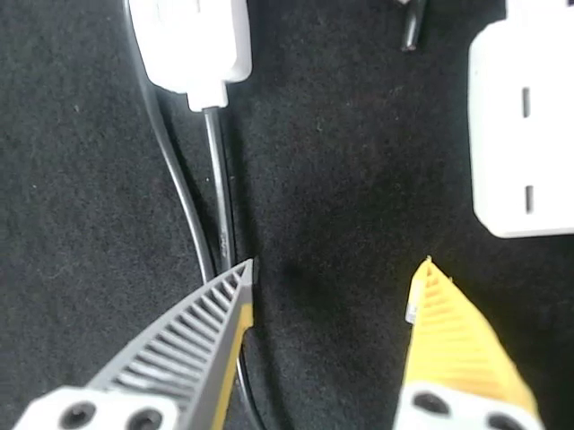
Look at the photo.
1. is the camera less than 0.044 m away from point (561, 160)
No
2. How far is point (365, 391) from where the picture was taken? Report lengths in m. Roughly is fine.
0.13
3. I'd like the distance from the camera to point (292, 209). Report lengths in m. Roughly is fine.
0.13
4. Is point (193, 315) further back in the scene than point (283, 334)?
No
